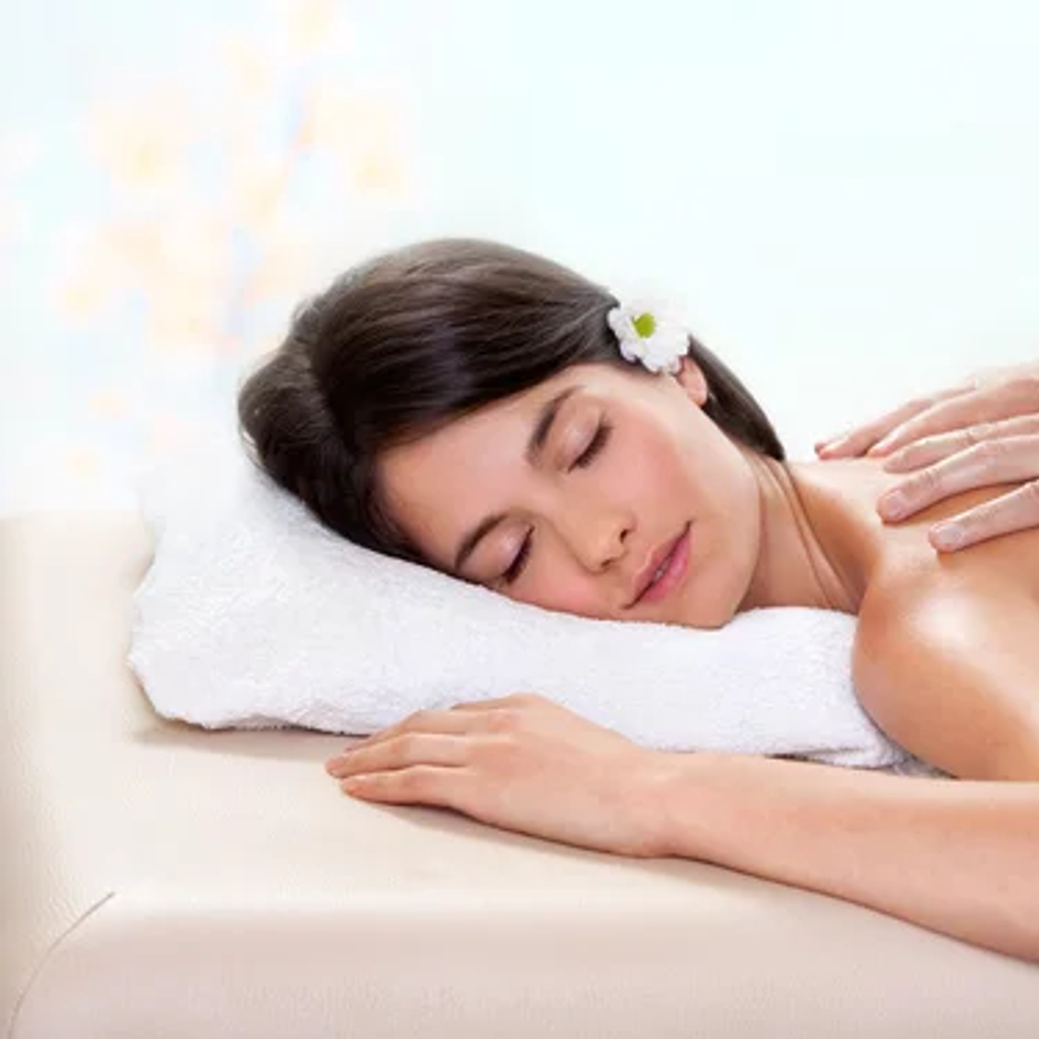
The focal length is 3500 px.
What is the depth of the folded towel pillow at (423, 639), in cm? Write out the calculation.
Edge pixels: (151, 565), (895, 767)
Physical span ~ 36.9 cm
Span in pixels = sqrt((895 - 151)**2 + (767 - 565)**2) = 771 px
Depth = focal length * physical span / span in pixels = 3500 * 36.9 / 771 = 167.5 cm
